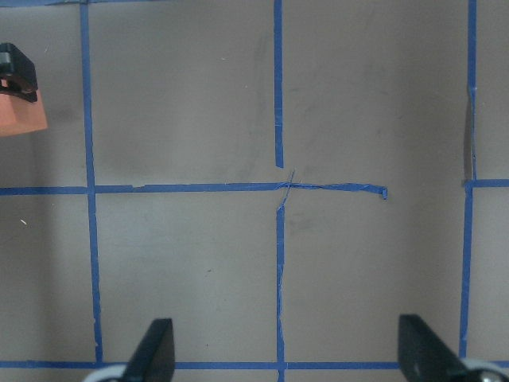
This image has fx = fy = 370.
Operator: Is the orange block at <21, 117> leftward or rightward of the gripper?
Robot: left
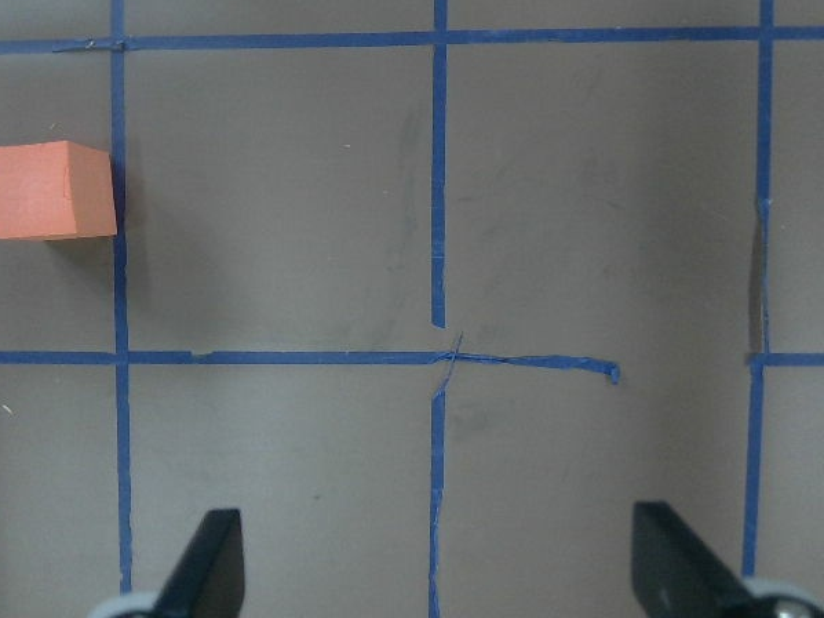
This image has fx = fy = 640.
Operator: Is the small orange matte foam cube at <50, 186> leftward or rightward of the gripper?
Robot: left
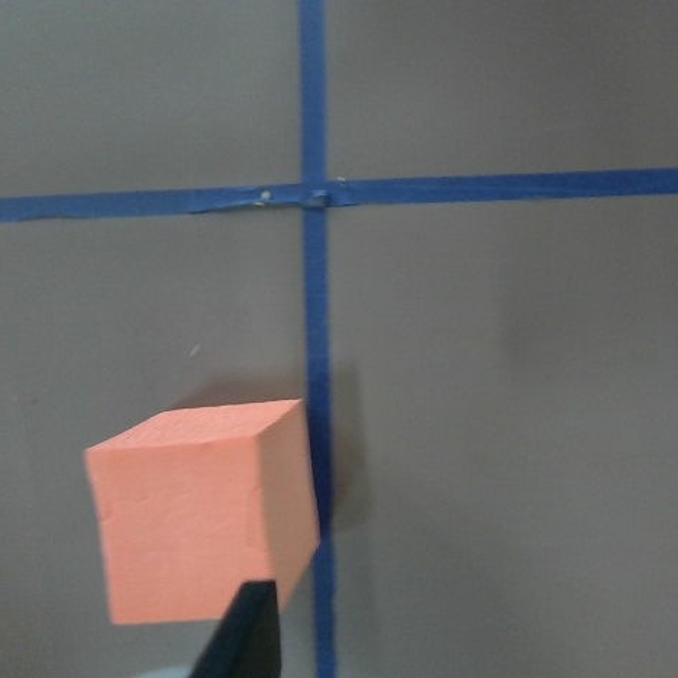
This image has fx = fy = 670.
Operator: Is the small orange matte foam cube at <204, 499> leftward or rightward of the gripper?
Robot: left
